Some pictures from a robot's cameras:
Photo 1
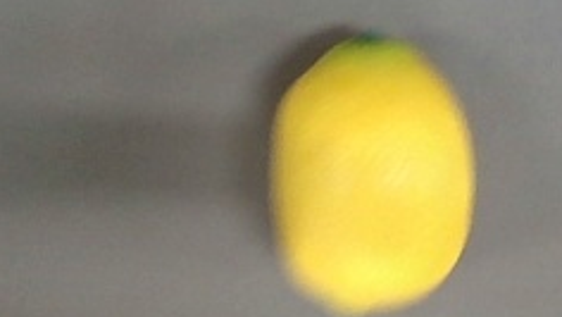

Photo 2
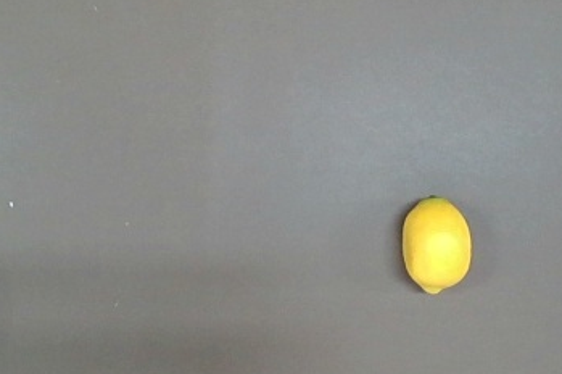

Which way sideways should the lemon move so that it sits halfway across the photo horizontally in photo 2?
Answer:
left
